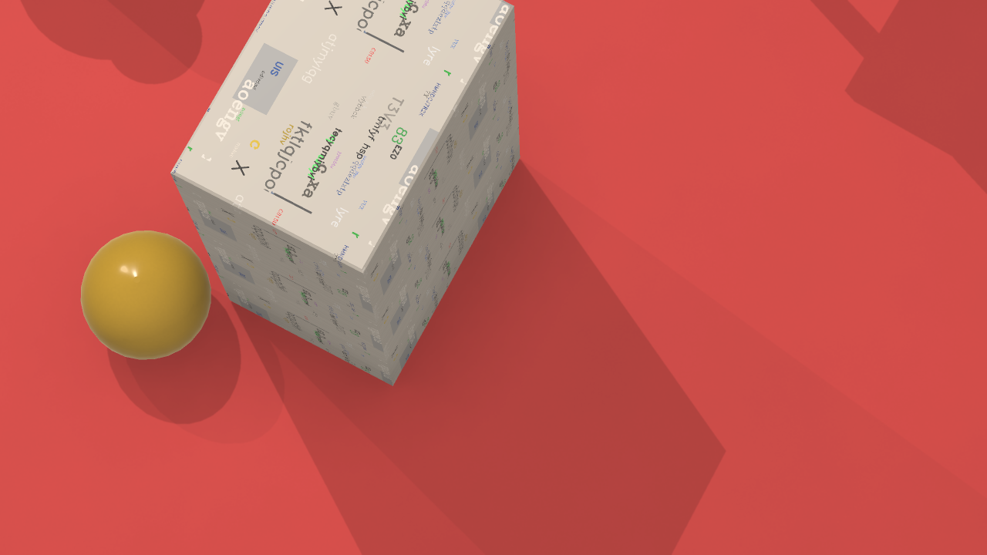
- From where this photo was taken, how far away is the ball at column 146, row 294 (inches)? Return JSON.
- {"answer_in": 36.5}
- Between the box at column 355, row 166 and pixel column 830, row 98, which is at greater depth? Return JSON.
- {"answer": "pixel column 830, row 98"}
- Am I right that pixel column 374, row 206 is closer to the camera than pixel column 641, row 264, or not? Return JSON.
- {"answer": true}
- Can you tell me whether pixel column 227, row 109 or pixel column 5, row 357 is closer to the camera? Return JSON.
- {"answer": "pixel column 227, row 109"}
